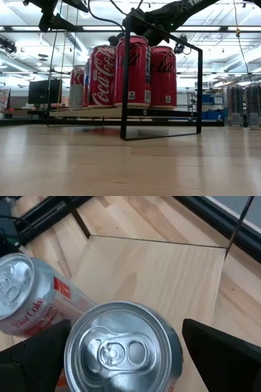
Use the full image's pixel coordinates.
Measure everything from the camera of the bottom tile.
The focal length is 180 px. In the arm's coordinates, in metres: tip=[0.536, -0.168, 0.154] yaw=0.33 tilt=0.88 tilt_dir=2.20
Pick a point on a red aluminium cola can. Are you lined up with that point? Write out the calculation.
Red aluminium cola can: at (122, 351)
Spot straight below the gripper: (129, 325)
Gap right in the picture ≈ 0.001 m
Gap up in the picture ≈ -0.019 m
Picture right, in the arm's axes = (cos(yaw), sin(yaw)) = (cos(0.33), sin(0.33)) = (0.946, 0.324)
Picture up, in the arm's axes = (-sin(yaw), cos(yaw)) = (-0.324, 0.946)
Move = gap right · picture right + gap up · picture up = 0.001 · (0.946, 0.324) + (-0.019) · (-0.324, 0.946) = (0.007, -0.018) m
Goal = tip + move = (0.536, -0.168) + (0.007, -0.018) = (0.543, -0.186) m
Distance to move = √(0.007² + (-0.018)²) = 0.019 m
Lined up (within 0.02 m)? 0.019 < 0.02, so yes
